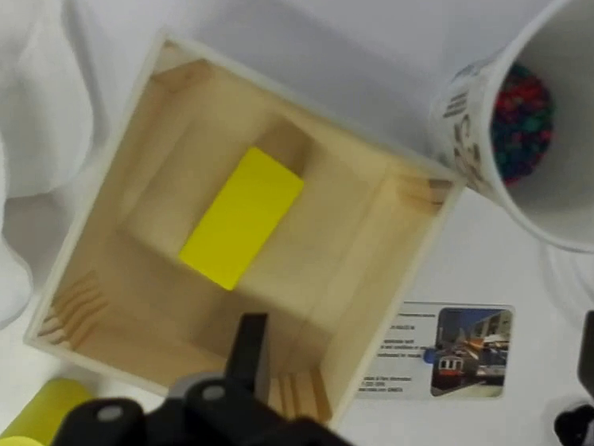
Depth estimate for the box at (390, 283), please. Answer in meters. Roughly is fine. 0.25
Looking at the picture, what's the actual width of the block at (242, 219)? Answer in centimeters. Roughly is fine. 3
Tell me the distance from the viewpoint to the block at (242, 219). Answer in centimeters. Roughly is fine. 26
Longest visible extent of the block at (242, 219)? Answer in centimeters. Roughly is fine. 6
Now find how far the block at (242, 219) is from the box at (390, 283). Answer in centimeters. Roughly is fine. 7
